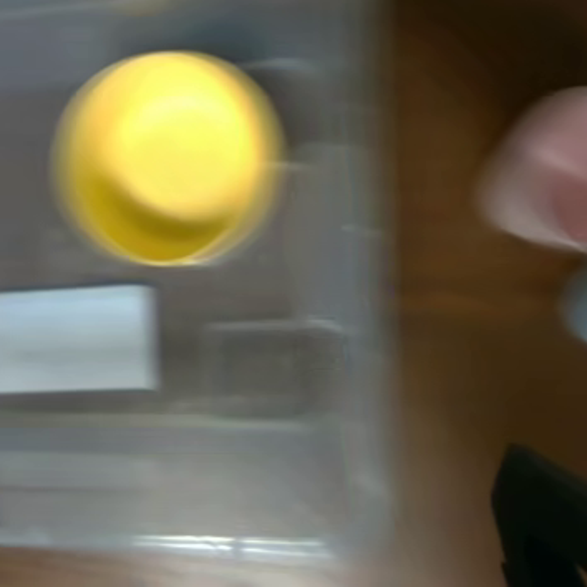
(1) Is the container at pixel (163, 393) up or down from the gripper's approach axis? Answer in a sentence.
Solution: In the gripper's own frame, pointing straight at the container at pixel (163, 393) requires the gripper to move down.
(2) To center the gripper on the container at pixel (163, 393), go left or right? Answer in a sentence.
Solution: To reach the container at pixel (163, 393), the hand has to go left.
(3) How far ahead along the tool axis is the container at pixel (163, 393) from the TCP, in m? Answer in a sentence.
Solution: The forward offset of the container at pixel (163, 393) from the gripper's fingertips along the gripper's axis is 0.236 meters.
